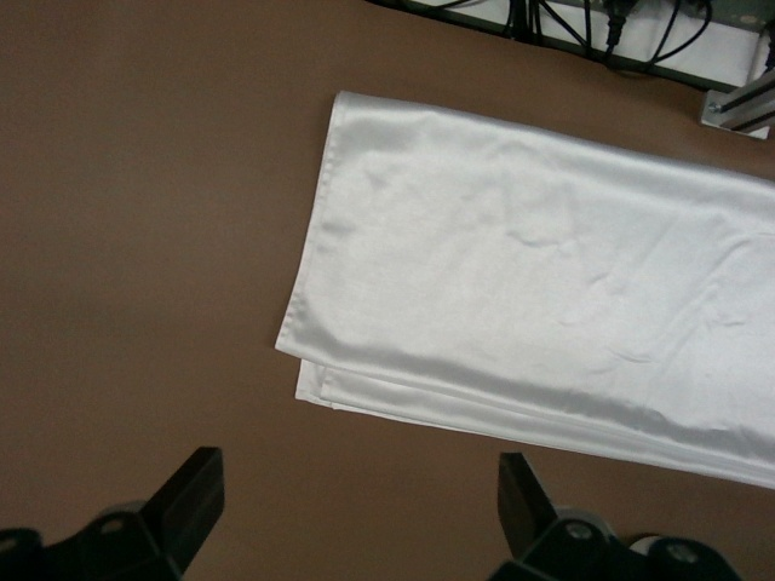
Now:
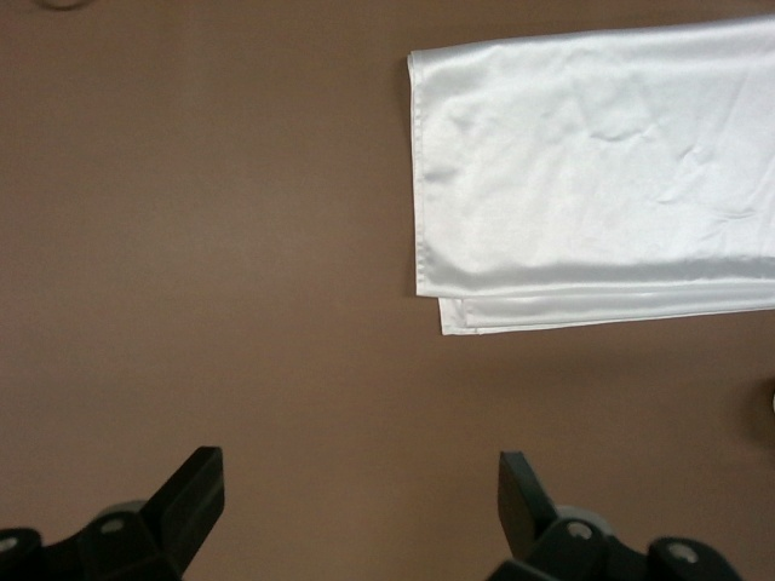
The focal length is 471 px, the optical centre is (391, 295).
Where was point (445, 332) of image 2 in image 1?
[298, 396]
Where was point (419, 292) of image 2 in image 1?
[278, 346]
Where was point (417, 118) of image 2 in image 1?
[328, 161]
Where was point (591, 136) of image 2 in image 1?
[507, 233]
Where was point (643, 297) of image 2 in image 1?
[516, 417]
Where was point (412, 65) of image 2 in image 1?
[336, 106]
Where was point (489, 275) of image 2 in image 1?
[361, 349]
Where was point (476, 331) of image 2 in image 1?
[331, 404]
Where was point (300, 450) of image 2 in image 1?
[104, 483]
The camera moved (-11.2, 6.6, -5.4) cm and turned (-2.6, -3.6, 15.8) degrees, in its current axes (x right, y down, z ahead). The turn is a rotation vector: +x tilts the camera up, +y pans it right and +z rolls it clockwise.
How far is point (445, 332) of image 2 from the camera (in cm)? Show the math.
Match in image 1: (298, 396)
Lens distortion: small
Without the rotation = (298, 396) rotated by (2.6, 3.6, -15.8) degrees = (356, 390)
Disparity in x = 356 - 445 = -89 px
Pixels from centre = 356 - 391 = -35 px
Depth = (focal length · move right - pixels from centre · move ahead) / disparity = (471 · (-11.2) - (-35) · (-5.4)) / (-89) = (-5275.2 - 189) / (-89) = -5464.2 / (-89) = 61.4 cm
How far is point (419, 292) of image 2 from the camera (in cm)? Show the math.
Match in image 1: (278, 346)
Lens distortion: small
Without the rotation = (278, 346) rotated by (2.6, 3.6, -15.8) degrees = (324, 349)
Disparity in x = 324 - 419 = -95 px
Pixels from centre = 324 - 391 = -67 px
Depth = (focal length · move right - pixels from centre · move ahead) / disparity = (471 · (-11.2) - (-67) · (-5.4)) / (-95) = (-5275.2 - 361.8) / (-95) = -5637 / (-95) = 59.3 cm
